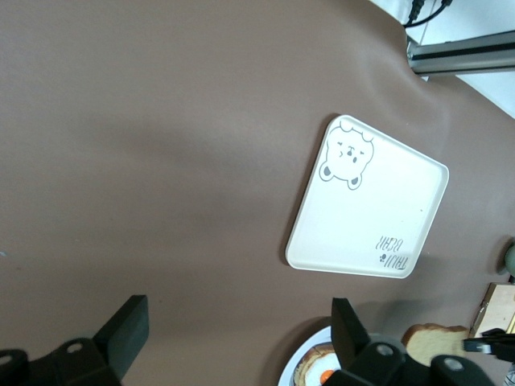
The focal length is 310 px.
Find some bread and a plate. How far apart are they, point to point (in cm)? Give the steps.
Bread: at (319, 363), depth ≈ 59.4 cm
Plate: at (374, 193), depth ≈ 58.9 cm
Difference across the image ≈ 34.3 cm
Depth difference = 59.4 - 58.9 = 0.5 cm
Straight-line distance = √(difference across the image² + depth difference²) = √(34.3² + 0.5²) = 34.3 cm
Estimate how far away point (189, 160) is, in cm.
40.1
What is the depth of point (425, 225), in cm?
70.1
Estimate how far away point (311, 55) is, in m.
0.448
